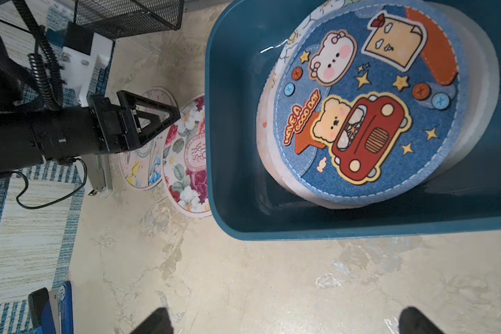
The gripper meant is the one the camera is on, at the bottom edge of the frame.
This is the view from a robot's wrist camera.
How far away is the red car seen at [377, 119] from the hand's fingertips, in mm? 188
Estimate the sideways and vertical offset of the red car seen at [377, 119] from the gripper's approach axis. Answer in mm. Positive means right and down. [81, -31]
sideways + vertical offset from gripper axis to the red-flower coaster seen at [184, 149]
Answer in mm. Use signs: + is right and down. [-167, 56]
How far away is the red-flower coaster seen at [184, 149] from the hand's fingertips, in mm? 373
